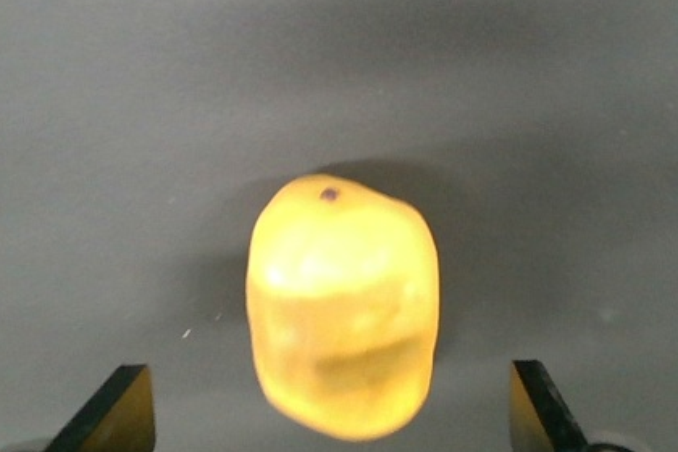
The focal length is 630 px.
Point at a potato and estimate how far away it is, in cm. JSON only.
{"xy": [339, 309], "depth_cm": 18.0}
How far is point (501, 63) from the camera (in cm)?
19.5
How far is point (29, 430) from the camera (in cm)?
24.4
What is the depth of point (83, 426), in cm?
12.1
